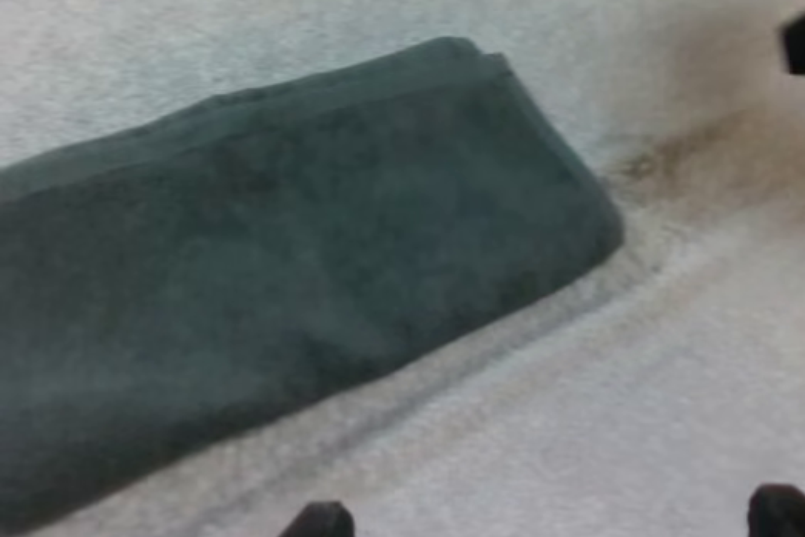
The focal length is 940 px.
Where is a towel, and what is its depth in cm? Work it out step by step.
Location: (232, 261)
Endpoints: (193, 107), (319, 399)
Apparent size = √((319 − 193)² + (399 − 107)²) = 318 px
Real size ≈ 13.0 cm
Distance from the camera = focal length × real size / apparent size = 940 × 13.0 / 318 = 38.4 cm
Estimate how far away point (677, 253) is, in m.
0.468
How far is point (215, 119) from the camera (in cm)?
38.9
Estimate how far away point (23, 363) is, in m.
0.321
